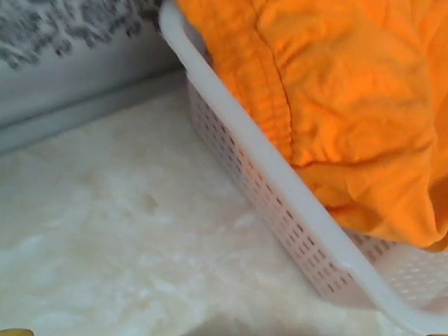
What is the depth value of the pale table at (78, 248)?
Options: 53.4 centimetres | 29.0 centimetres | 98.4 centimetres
29.0 centimetres
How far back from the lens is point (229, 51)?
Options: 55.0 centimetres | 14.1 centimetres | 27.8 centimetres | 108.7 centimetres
27.8 centimetres
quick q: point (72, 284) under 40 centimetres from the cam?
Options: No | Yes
Yes
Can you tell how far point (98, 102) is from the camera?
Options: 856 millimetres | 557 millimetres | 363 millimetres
363 millimetres
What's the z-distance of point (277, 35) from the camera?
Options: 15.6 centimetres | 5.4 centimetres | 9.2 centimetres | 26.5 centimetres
26.5 centimetres
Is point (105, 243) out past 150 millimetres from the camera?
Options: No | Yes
Yes
